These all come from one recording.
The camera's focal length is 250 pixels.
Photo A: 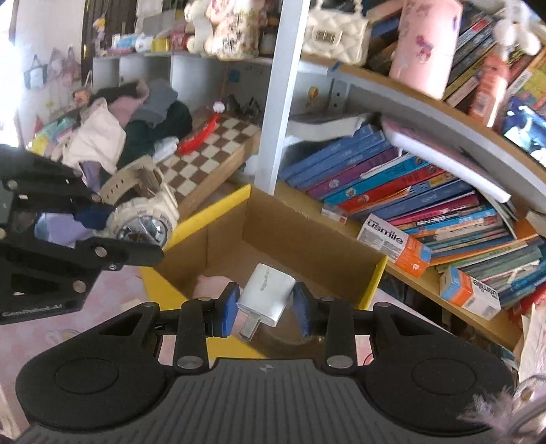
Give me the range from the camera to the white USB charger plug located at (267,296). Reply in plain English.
Its depth is about 0.134 meters.

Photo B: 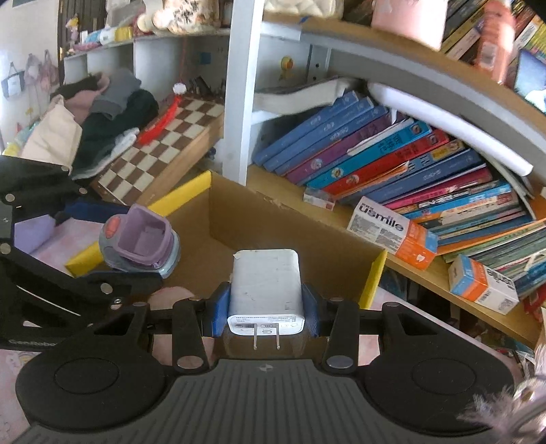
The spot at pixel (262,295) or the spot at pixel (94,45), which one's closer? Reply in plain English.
Closer: the spot at pixel (262,295)

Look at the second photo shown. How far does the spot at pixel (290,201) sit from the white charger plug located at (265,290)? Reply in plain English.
About 0.300 meters apart.

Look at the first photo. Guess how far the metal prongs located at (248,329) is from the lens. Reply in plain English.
Estimated at 0.136 meters.

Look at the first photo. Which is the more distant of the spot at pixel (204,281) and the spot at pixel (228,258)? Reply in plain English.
the spot at pixel (228,258)

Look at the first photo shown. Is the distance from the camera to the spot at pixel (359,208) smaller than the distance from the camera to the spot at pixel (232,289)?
no

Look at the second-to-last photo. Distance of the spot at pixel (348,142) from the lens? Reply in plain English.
The depth is 0.448 meters.

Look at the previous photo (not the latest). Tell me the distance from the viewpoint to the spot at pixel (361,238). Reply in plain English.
Around 0.444 meters.

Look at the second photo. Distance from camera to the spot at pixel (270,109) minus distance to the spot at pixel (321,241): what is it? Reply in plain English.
The spot at pixel (270,109) is farther by 0.084 meters.

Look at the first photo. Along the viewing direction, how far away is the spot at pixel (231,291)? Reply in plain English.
That's 0.123 meters.

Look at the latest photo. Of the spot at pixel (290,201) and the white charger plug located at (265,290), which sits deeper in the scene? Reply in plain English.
That's the spot at pixel (290,201).

